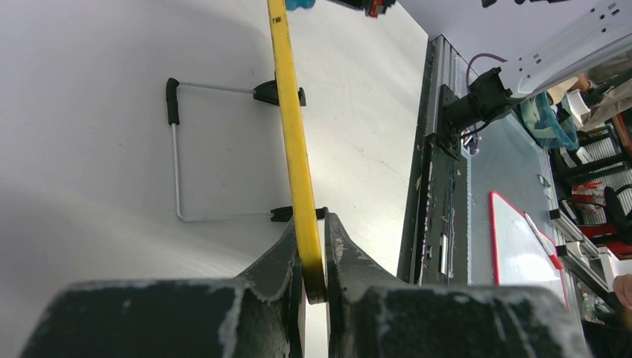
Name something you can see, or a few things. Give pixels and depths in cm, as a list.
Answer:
- whiteboard (525, 250): 71.9 cm

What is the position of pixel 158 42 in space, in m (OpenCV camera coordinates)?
(-0.176, -0.148, 0.345)

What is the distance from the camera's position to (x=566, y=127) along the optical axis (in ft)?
3.663

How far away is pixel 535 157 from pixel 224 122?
99.7 centimetres

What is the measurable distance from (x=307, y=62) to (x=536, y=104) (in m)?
0.892

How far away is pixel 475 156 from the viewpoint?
2.378 feet

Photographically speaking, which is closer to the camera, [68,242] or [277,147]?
[68,242]

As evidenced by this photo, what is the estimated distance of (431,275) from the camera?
49.6cm

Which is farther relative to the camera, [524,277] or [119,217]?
[524,277]

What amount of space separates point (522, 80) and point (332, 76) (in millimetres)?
335

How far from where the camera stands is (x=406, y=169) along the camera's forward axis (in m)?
0.551

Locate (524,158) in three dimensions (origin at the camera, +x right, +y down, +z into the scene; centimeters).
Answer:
(58.8, -6.3, 92.4)

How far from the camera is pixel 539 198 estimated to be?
2.910 feet

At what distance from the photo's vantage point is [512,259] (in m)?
0.666

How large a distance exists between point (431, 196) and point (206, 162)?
0.390 metres

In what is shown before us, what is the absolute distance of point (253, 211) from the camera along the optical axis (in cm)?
34.8

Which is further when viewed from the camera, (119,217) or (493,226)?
(493,226)

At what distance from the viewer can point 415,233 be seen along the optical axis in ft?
1.678
